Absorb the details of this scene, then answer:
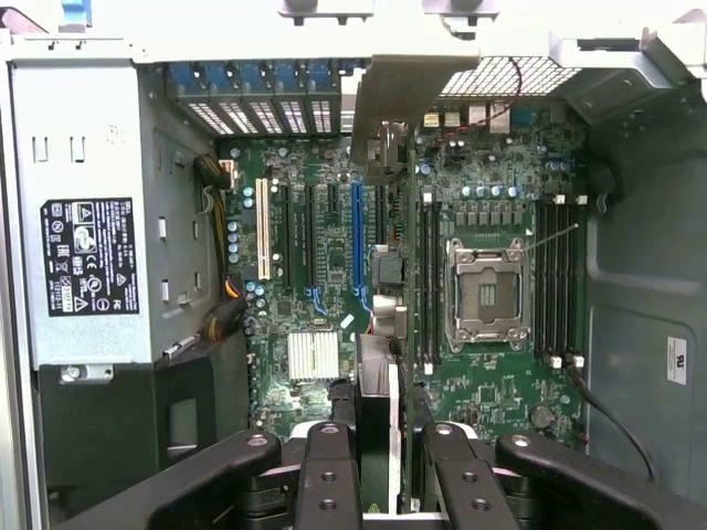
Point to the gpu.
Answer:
[383,275]

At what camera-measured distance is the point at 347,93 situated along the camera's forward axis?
10.80 inches

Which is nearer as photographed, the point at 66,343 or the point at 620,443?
the point at 66,343

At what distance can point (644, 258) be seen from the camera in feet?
1.05

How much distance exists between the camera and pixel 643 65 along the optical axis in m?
0.25

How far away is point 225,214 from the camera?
380 mm

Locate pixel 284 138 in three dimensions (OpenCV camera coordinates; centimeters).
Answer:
(-5.9, -11.5, 37.9)

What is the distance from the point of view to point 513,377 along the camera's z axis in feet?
1.31

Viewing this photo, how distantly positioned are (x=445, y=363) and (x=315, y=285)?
0.453 feet

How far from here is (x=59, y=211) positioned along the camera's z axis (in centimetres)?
23.5

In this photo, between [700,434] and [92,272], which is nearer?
[92,272]

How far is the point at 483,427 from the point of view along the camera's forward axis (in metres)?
0.40

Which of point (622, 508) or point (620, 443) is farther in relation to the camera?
point (620, 443)

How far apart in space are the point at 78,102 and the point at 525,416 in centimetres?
41.9

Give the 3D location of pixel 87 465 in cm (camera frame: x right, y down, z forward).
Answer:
(-15.1, 11.1, 24.5)

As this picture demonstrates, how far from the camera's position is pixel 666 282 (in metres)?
0.30

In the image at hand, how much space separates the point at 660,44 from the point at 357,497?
29.0 centimetres

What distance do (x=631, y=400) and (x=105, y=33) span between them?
43.3cm
